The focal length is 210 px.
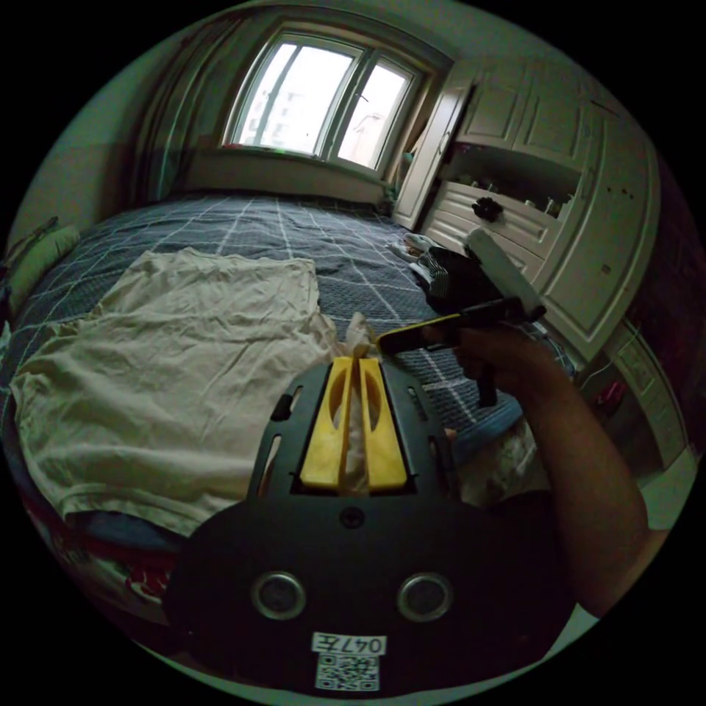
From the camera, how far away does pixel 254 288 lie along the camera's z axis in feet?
1.35

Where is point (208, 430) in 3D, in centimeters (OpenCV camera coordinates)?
(-16.3, 7.8, 18.5)

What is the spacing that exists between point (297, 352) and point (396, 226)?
83.20 inches

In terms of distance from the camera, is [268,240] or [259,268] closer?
[259,268]

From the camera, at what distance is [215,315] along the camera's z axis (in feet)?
1.03

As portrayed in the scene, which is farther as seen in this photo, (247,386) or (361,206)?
(361,206)

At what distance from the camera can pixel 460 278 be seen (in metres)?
0.62

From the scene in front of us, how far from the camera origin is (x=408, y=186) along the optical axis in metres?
1.69

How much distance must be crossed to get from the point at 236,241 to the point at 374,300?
21.29 inches

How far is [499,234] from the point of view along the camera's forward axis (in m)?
1.11

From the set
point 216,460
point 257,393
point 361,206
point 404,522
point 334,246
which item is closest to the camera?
point 404,522

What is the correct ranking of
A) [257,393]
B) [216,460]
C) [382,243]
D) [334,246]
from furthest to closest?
1. [382,243]
2. [334,246]
3. [257,393]
4. [216,460]

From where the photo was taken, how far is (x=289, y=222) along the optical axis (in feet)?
3.27

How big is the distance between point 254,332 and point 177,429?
195 mm

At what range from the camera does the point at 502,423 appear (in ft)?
1.14

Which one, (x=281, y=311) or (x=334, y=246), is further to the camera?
(x=334, y=246)

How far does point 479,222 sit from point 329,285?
1.48 metres

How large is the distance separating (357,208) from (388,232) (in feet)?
2.68

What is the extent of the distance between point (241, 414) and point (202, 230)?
0.85m

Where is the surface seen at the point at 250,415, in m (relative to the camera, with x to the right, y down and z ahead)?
(-0.125, 0.065, 0.220)

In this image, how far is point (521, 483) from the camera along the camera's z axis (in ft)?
0.94

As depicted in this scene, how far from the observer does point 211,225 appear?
2.172 feet

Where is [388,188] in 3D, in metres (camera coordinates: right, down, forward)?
(0.375, -2.007, 1.934)
